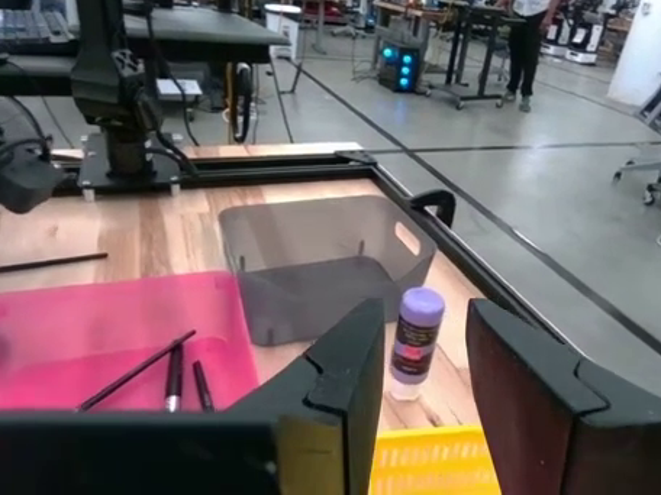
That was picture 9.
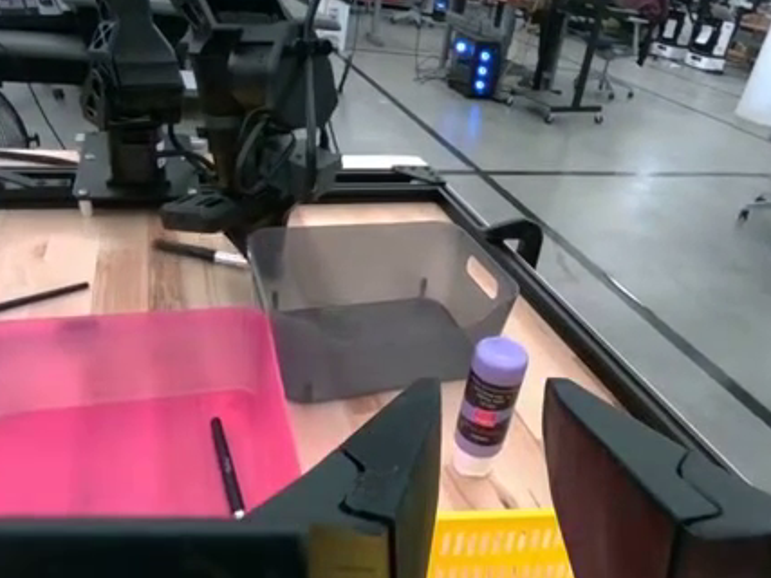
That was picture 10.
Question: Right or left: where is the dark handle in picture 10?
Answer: left

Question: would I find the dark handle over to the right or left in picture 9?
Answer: right

